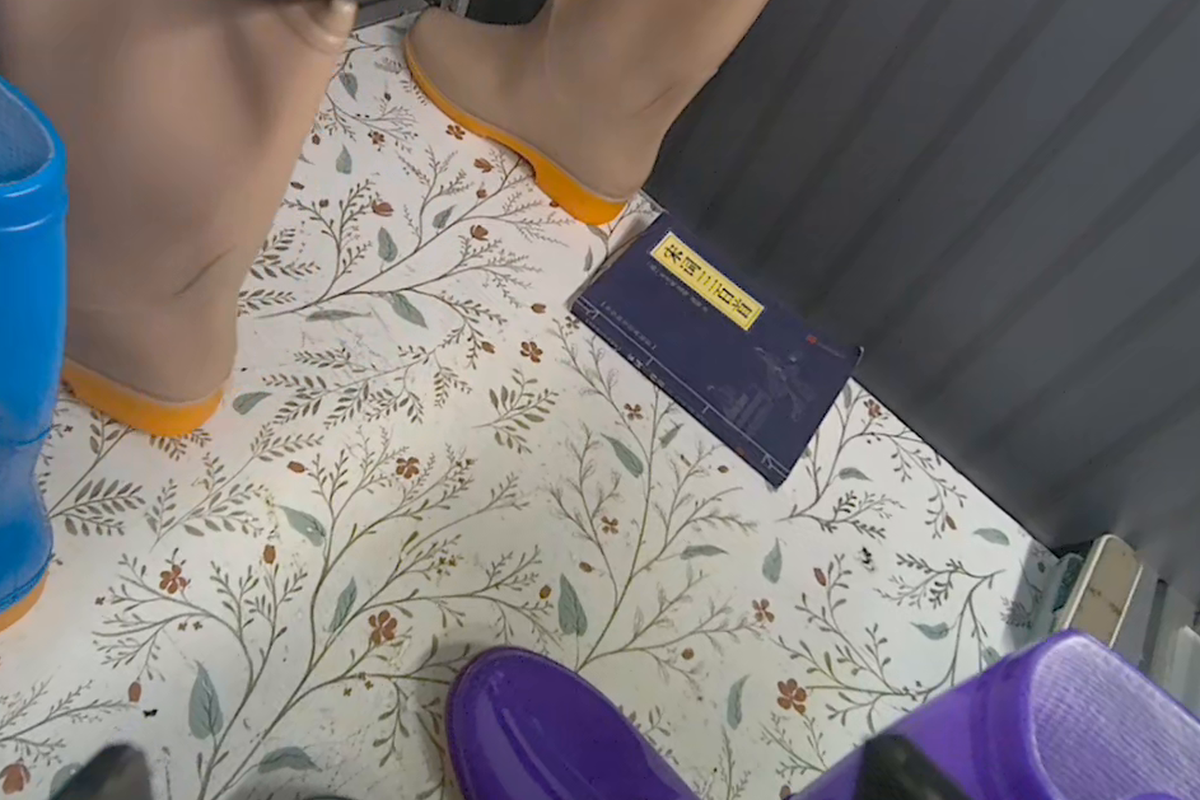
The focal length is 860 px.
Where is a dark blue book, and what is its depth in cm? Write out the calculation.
Location: (717, 344)
Edge pixels: (613, 250), (821, 424)
Size in the image = √((821 - 613)² + (424 - 250)²) = 271 px
Real size ≈ 19.0 cm
Distance = focal length × real size / size in the image = 860 × 19.0 / 271 = 60.3 cm
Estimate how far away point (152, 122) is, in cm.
34.3
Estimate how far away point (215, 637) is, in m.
0.410
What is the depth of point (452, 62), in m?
0.707
